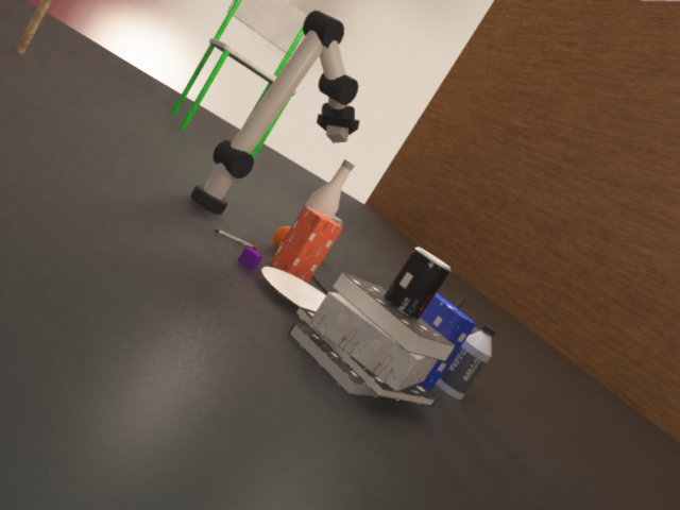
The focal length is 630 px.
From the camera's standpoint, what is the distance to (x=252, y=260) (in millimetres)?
1322

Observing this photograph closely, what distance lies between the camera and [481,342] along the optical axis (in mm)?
1333

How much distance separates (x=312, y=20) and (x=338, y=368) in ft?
3.273

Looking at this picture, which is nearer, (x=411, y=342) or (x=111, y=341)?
(x=111, y=341)

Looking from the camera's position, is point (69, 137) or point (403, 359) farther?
point (69, 137)

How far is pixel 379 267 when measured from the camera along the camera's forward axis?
261.8 centimetres

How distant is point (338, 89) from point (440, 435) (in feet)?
3.159

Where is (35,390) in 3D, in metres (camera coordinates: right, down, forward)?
(-0.258, 0.115, 0.529)

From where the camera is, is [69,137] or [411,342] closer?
[411,342]

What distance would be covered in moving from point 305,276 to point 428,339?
1.790ft

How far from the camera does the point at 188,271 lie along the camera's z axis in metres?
1.067

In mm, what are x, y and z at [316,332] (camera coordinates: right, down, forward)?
(-42, 134, 1091)

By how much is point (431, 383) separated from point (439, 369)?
34 mm

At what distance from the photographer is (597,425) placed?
7.035 feet

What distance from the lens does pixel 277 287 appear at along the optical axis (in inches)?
51.31

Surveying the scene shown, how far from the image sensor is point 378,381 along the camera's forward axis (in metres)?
0.992

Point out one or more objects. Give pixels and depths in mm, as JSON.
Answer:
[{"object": "bottle", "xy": [468, 362], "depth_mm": 1329}, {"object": "box", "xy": [369, 343], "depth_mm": 1023}, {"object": "cube", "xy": [250, 258], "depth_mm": 1324}, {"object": "can", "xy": [417, 284], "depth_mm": 1058}]

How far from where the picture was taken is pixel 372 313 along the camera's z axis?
1.050 m
